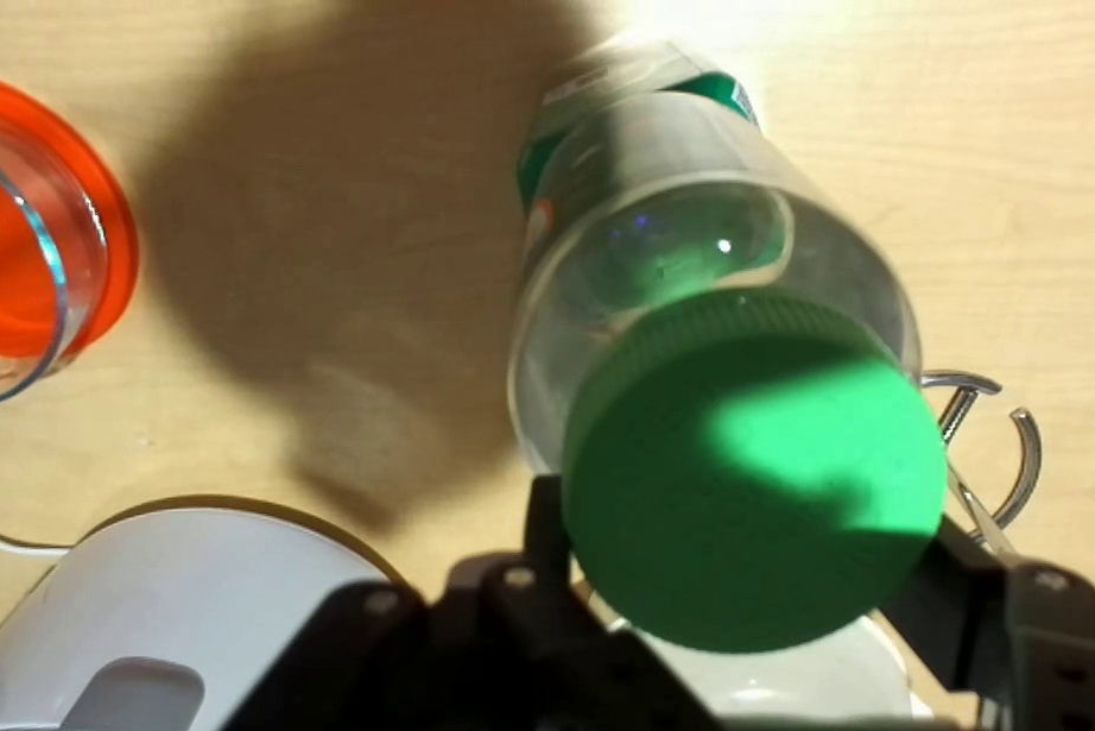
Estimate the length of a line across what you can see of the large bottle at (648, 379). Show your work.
Actual size ≈ 7.4 cm
Opposite edges: (520, 445), (883, 259)
Size in pixels = √((883 - 520)² + (445 - 259)²) = 408 px
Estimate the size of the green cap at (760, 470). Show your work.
Actual size ≈ 5.6 cm
Opposite edges: (563, 470), (945, 470)
Size in pixels = 945 - 563 = 382 px
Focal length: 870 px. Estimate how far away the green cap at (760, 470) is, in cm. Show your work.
Depth = focal length · actual size / size in pixels = 870 · 5.6 / 382 = 12.8 cm
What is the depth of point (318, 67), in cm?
43.8
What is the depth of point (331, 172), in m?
0.462
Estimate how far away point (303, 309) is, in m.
0.498
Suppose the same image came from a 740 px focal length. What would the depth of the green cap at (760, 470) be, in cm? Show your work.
Depth = focal length · actual size / size in pixels = 740 · 5.6 / 382 = 10.8 cm
